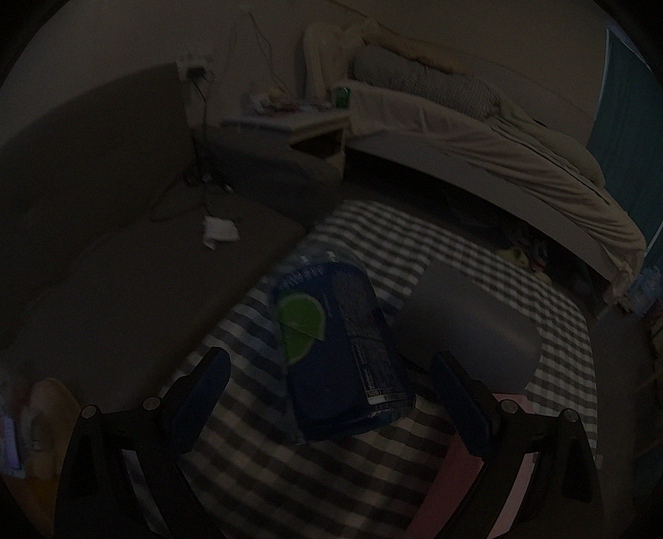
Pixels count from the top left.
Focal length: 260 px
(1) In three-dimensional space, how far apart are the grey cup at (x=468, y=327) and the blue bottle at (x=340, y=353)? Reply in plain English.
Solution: The grey cup at (x=468, y=327) and the blue bottle at (x=340, y=353) sit about 78 millimeters from each other.
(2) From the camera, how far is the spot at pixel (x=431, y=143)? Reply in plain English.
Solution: From where the picture was taken, the spot at pixel (x=431, y=143) is about 1017 millimeters away.
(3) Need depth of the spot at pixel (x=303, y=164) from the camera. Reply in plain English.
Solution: The spot at pixel (x=303, y=164) lies at roughly 573 millimeters from the camera.
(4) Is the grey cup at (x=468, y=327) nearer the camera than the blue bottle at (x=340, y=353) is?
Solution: nope
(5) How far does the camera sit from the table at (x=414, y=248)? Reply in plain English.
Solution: The scene depth at the table at (x=414, y=248) is 271 millimeters.
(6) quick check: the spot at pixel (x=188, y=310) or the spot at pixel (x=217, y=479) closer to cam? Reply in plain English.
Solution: Checking the spot at pixel (x=188, y=310) against the spot at pixel (x=217, y=479), the one with less depth is the spot at pixel (x=217, y=479).
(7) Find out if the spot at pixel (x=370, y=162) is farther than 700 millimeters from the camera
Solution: yep
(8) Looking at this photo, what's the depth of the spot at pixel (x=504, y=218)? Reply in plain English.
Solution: The camera is separated from the spot at pixel (x=504, y=218) by 1324 millimeters.
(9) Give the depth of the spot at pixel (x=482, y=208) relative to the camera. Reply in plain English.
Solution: The camera is separated from the spot at pixel (x=482, y=208) by 1389 millimeters.
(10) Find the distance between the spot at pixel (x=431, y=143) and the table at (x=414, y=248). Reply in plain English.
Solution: The segment joining the spot at pixel (x=431, y=143) and the table at (x=414, y=248) has a length of 1032 millimeters.
